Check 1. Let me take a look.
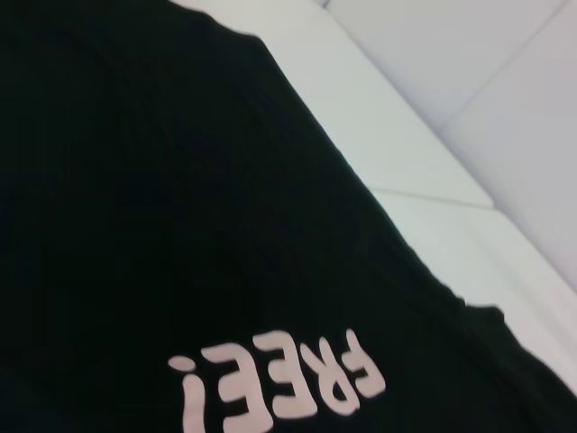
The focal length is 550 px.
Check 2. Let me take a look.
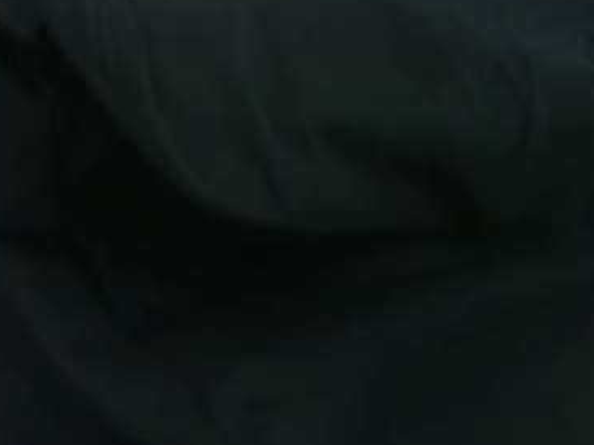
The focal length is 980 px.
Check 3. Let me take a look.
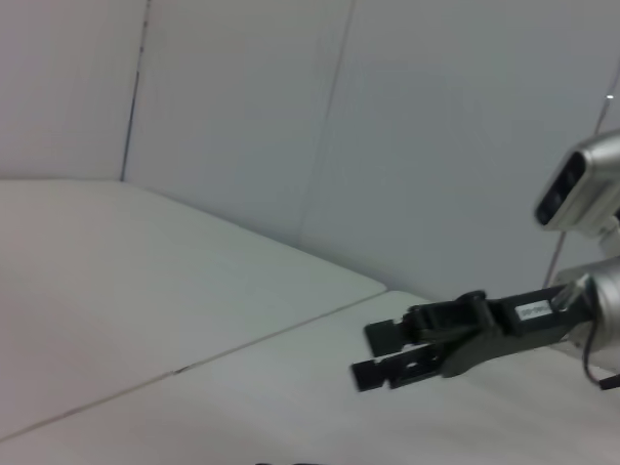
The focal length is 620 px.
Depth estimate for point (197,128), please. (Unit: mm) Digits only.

1118

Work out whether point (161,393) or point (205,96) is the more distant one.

point (205,96)

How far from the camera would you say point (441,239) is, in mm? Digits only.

941

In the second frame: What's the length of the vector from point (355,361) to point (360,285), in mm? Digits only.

28

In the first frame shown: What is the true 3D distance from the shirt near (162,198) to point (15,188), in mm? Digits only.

99

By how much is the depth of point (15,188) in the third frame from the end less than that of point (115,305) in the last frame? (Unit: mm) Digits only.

330

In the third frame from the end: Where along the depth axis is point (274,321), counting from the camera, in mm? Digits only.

364

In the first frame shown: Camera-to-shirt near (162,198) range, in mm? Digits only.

383

